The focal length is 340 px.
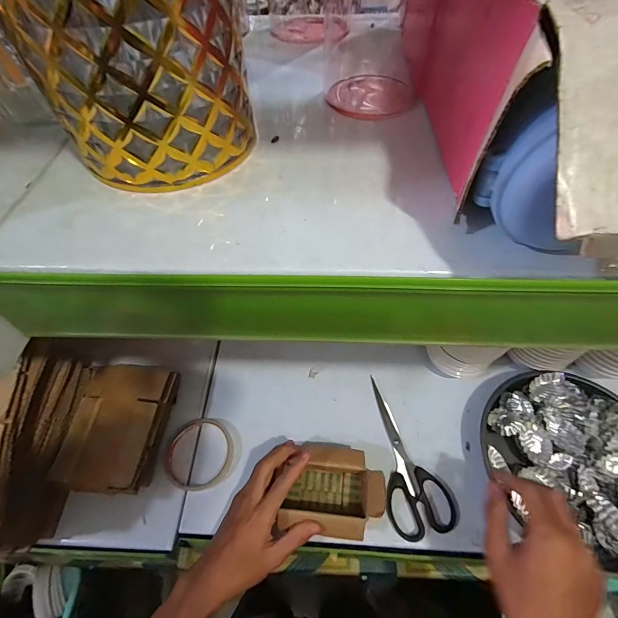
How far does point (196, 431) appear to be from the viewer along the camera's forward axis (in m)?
0.457

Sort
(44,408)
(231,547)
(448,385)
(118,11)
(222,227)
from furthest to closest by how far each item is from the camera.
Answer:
(448,385), (44,408), (231,547), (222,227), (118,11)

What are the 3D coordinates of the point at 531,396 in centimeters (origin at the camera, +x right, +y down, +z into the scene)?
(29.3, 11.6, 44.3)

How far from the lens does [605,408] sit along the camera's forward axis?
0.428 metres

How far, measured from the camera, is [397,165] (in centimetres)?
18.7

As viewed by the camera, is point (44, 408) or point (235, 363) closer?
point (44, 408)

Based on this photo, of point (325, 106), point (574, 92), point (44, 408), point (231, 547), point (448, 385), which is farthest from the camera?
point (448, 385)

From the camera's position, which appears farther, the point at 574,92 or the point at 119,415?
the point at 119,415

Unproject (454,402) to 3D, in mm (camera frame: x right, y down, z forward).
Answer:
(202, 130, 469)

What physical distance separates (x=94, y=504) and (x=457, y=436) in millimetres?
466

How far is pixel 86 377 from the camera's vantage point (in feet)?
1.525

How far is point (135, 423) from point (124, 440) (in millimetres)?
21

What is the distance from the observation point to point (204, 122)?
6.32 inches

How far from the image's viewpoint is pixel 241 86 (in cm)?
17.2

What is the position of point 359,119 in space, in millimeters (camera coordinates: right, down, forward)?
(33, -123, 219)

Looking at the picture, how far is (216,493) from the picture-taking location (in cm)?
41.7

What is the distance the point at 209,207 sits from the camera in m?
0.172

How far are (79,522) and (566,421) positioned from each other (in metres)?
0.609

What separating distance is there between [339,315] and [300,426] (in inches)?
13.28

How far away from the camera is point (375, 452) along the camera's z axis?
1.437ft

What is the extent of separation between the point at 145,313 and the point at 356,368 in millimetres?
392

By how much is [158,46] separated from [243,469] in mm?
430

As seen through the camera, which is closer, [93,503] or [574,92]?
[574,92]
